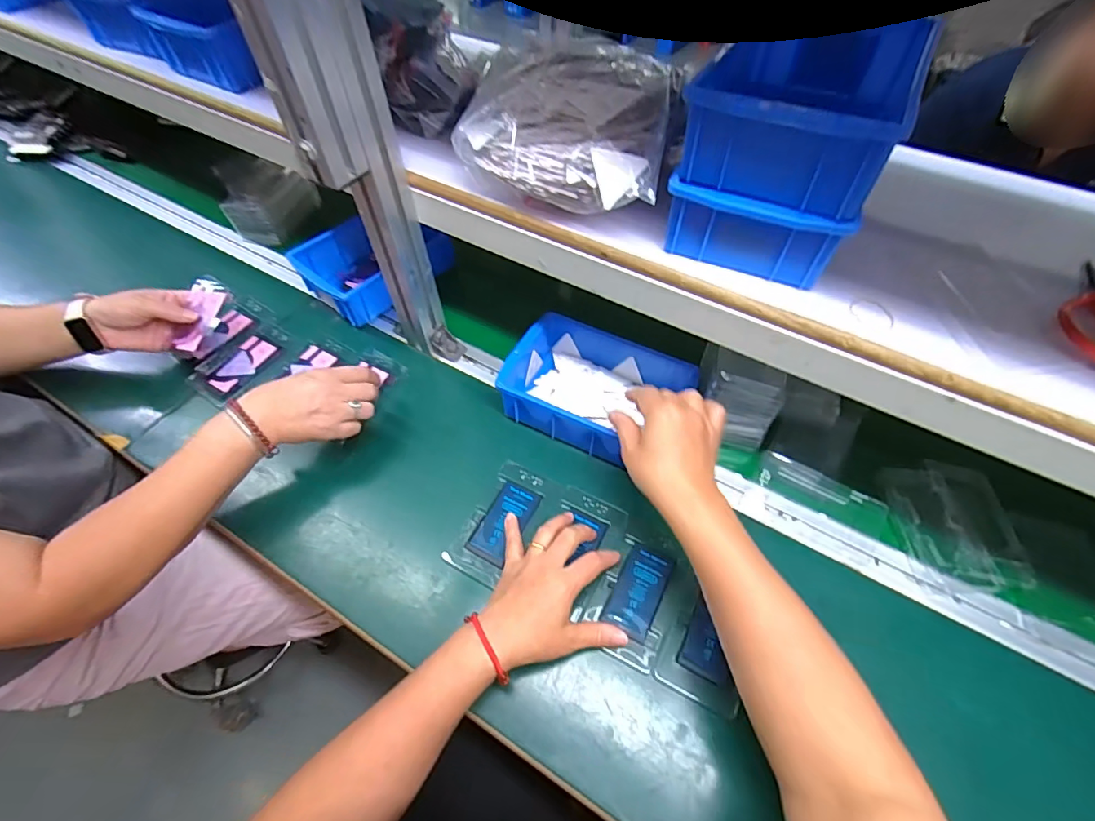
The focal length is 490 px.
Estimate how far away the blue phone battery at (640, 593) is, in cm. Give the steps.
Edge pixels: (661, 555), (626, 635)
Physical span ~ 8.4 cm
Apparent span = sqrt((661 - 626)**2 + (635 - 555)**2) = 87 px
Distance = focal length * physical span / apparent span = 490 * 8.4 / 87 = 47.3 cm
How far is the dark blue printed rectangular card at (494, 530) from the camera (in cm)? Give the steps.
Edge pixels: (524, 487), (482, 558)
Physical span ~ 8.7 cm
Apparent span = sqrt((524 - 482)**2 + (558 - 487)**2) = 82 px
Distance = focal length * physical span / apparent span = 490 * 8.7 / 82 = 52.0 cm
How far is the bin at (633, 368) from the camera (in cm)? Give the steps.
Edge pixels: (536, 322), (696, 388)
Physical span ~ 20.4 cm
Apparent span = sqrt((696 - 536)**2 + (388 - 322)**2) = 173 px
Distance = focal length * physical span / apparent span = 490 * 20.4 / 173 = 57.8 cm
